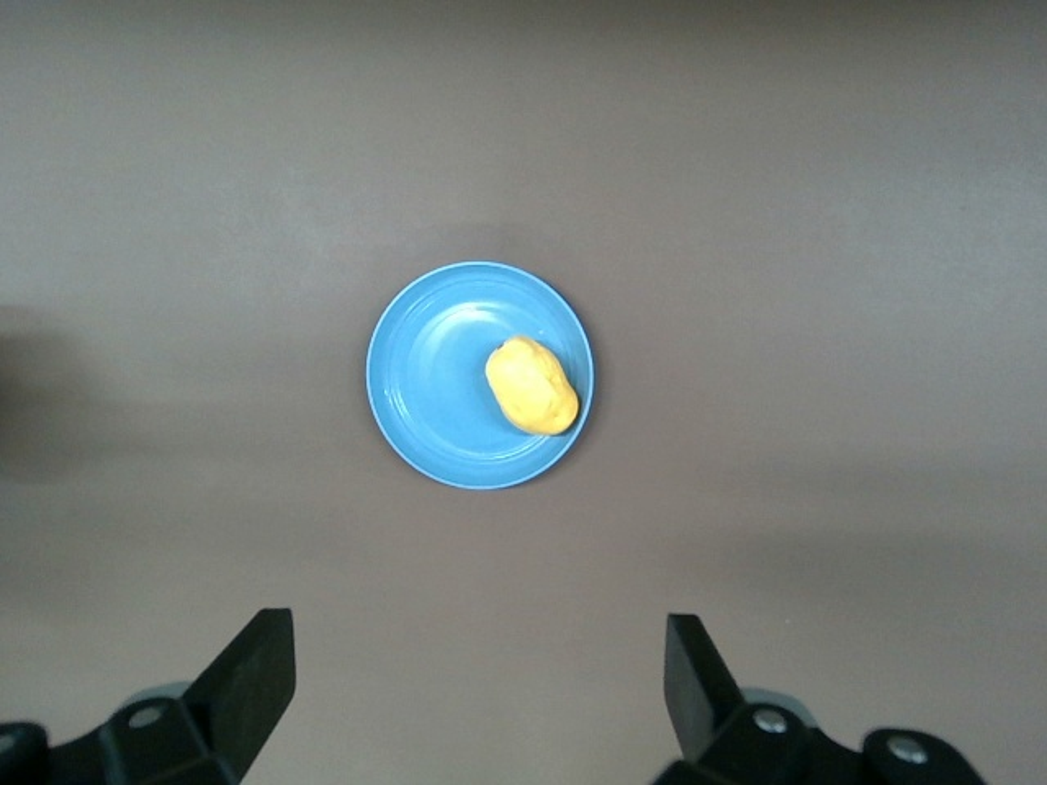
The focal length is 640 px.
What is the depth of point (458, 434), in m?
0.572
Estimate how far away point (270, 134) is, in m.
0.567
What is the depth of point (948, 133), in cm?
51.3
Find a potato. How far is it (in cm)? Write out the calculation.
Position in the image: (534, 383)
Endpoints: (506, 342), (557, 433)
Size in pixels = √((557 - 506)² + (433 - 342)²) = 104 px
True size ≈ 8.8 cm
Distance = focal length · true size / size in pixels = 640 · 8.8 / 104 = 54.2 cm
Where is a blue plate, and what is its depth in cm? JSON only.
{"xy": [431, 383], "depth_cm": 56.9}
